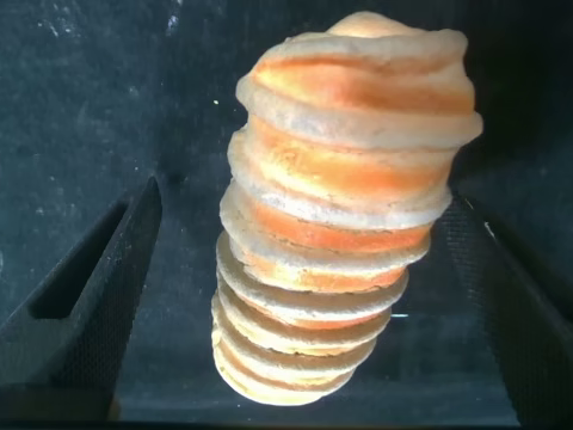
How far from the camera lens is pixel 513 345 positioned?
9.1cm

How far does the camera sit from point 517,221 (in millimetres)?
143

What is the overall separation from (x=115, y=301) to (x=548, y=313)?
9.6 cm

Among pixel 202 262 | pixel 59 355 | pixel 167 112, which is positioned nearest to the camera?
pixel 59 355

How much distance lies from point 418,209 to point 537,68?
5.9cm

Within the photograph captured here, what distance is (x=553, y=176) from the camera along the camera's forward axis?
132 millimetres

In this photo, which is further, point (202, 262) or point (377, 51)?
point (202, 262)

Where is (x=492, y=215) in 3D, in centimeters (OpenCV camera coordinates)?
(5.7, 0.0, 10.9)

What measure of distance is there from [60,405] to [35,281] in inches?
4.66

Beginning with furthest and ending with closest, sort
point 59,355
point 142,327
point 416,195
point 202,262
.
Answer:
point 142,327 → point 202,262 → point 416,195 → point 59,355

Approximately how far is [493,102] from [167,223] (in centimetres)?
11.4

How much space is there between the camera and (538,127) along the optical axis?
12.2 centimetres

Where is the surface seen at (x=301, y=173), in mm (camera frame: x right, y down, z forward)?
(3, -9, 89)

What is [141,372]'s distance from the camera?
0.648 feet

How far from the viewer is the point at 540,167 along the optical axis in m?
0.130

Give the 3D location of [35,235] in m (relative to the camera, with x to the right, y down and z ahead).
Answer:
(-0.096, 0.008, 0.144)

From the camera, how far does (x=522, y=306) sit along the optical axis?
0.285ft

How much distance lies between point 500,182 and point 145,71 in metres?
0.119

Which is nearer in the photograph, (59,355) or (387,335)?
(59,355)

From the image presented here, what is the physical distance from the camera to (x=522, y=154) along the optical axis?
128mm

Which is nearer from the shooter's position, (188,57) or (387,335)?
(188,57)

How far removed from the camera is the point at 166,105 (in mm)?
115

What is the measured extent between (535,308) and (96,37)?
0.126 meters
